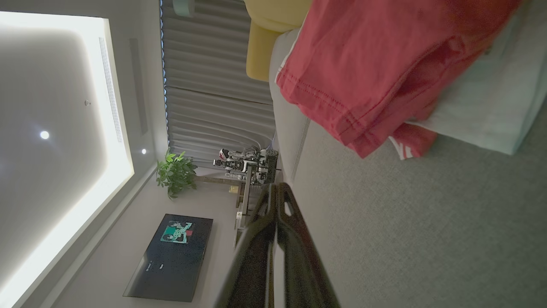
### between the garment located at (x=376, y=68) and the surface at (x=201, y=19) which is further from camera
surface at (x=201, y=19)

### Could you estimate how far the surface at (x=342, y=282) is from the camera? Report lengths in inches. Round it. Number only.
10

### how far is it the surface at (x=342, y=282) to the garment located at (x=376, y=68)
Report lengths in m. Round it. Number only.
0.24

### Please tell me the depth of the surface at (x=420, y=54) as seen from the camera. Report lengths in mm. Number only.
114

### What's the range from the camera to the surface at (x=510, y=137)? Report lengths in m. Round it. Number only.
0.11

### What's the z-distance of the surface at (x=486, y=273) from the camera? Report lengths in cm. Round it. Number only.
12

